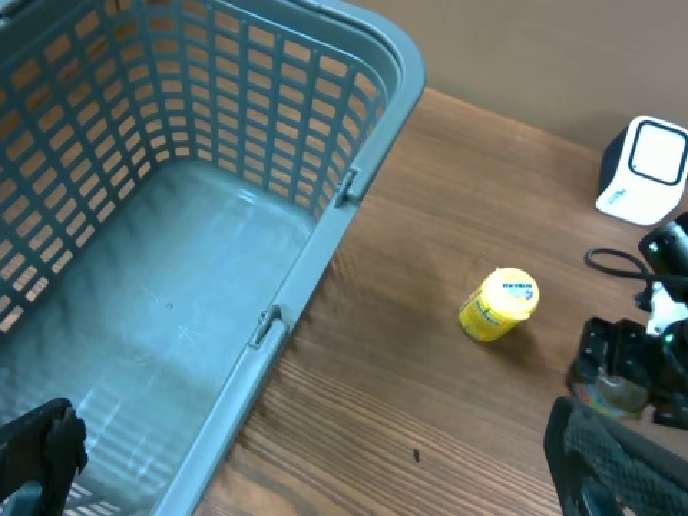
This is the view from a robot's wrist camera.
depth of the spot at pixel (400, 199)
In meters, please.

0.641

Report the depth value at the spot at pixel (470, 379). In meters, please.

0.533

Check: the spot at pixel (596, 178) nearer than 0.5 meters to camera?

No

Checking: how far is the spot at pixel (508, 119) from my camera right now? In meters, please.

0.752

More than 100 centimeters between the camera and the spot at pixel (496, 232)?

No

